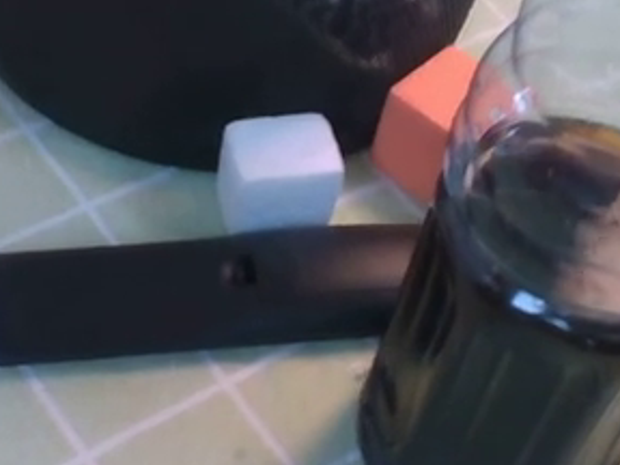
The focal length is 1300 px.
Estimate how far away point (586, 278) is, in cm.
26.3
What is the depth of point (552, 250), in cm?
26.2
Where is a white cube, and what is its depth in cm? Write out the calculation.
Pixel: (280, 177)
Endpoints: (219, 177), (343, 167)
Size in the image = sqrt((343 - 219)^2 + (177 - 167)^2) = 124 px
Physical size ≈ 3.8 cm
Depth = focal length * physical size / size in the image = 1300 * 3.8 / 124 = 39.8 cm
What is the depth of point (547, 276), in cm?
26.5
